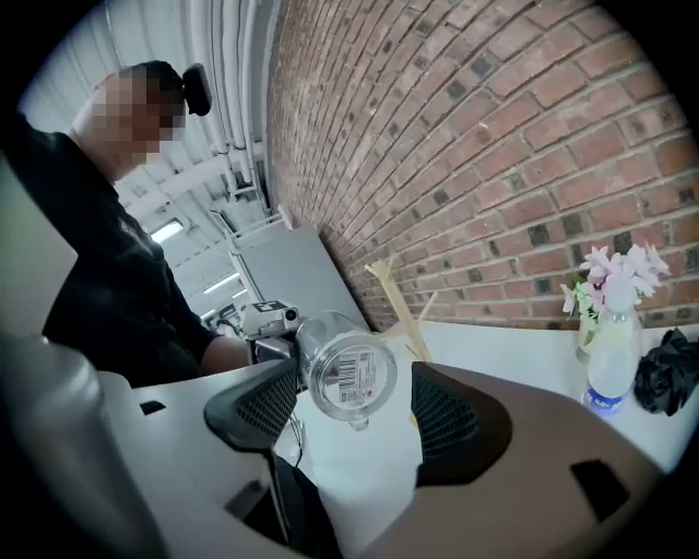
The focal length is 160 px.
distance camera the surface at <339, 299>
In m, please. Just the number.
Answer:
1.063
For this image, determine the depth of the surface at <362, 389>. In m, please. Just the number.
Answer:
0.106
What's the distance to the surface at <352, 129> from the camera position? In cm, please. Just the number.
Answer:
46.9
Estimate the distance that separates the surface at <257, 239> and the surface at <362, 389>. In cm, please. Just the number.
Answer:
180.7
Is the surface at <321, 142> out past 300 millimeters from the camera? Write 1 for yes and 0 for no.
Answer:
1
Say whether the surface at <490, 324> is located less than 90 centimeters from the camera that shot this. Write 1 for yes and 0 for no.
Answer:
1
